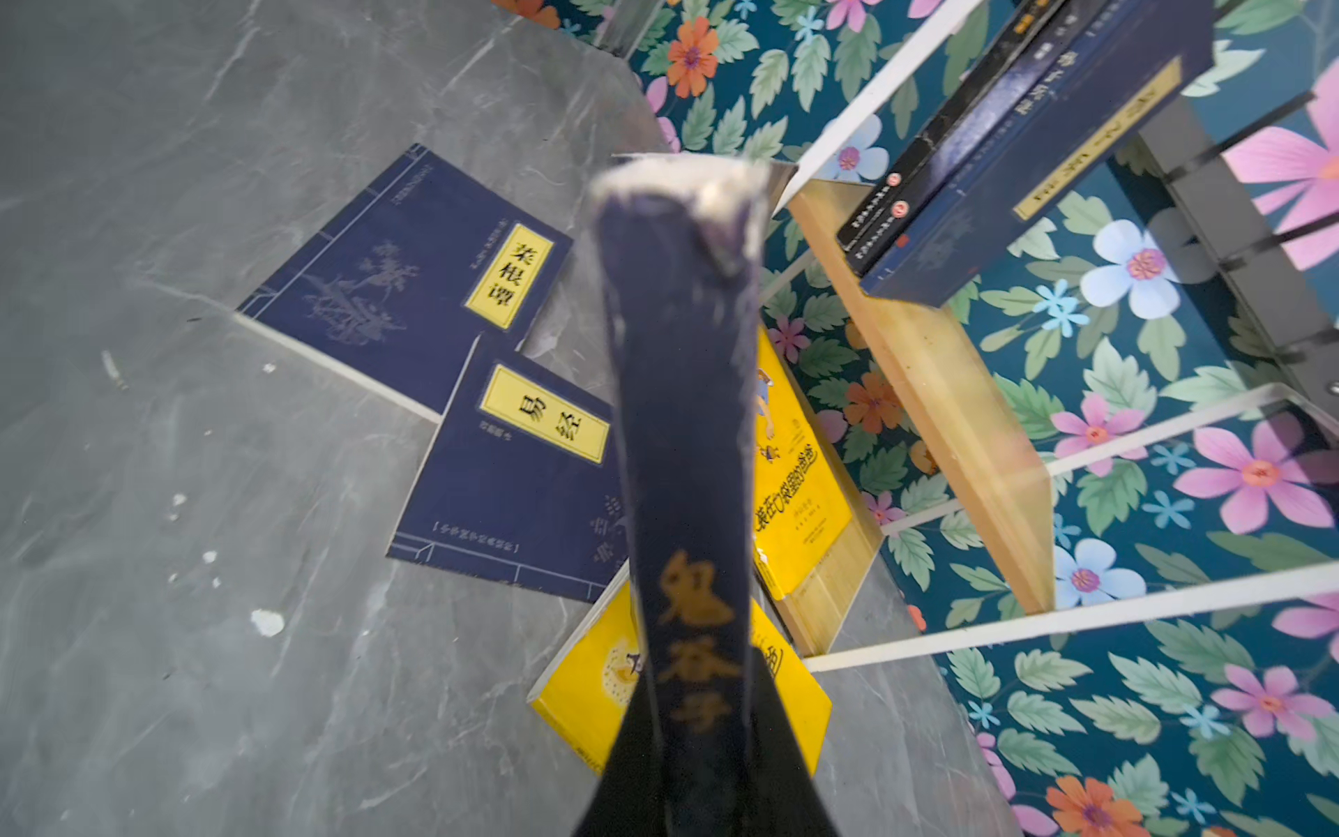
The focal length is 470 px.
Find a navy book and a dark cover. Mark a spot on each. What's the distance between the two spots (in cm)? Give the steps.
Navy book: pixel (513, 513), depth ≈ 29.0 cm
Dark cover: pixel (969, 222), depth ≈ 27.1 cm
Offset in the image plane ≈ 31.3 cm
Depth offset = 29.0 - 27.1 = 1.9 cm
Distance = sqrt(offset in the image plane^2 + depth offset^2) = sqrt(31.3^2 + 1.9^2) = 31.4 cm
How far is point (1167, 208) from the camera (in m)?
0.40
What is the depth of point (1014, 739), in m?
0.57
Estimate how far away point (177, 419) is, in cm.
21.6
